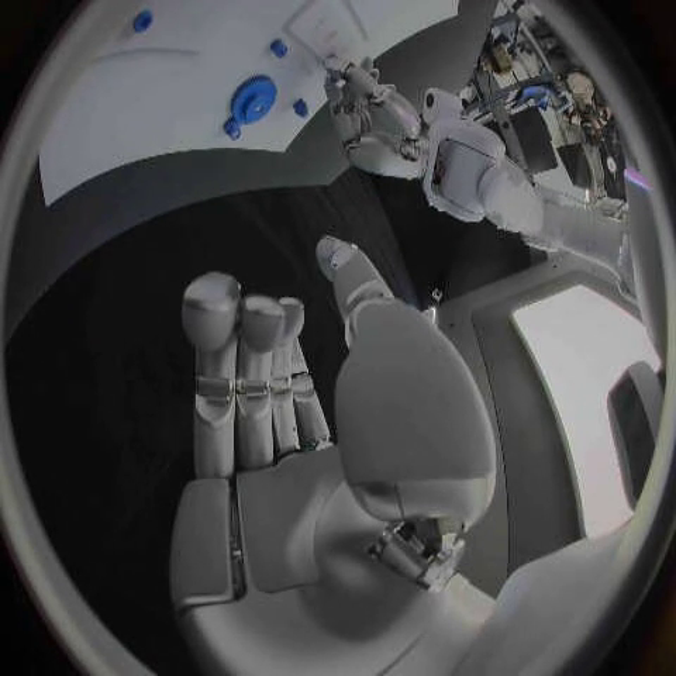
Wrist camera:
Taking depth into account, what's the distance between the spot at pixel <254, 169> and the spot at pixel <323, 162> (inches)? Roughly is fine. 10 inches
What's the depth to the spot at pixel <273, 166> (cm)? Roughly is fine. It's about 35 centimetres away.
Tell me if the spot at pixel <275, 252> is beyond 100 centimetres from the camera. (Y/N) N
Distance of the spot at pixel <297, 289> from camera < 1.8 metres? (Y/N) Y
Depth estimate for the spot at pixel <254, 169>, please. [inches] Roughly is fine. Estimated at 12 inches.
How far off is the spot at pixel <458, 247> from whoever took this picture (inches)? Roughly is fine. About 91 inches from the camera.
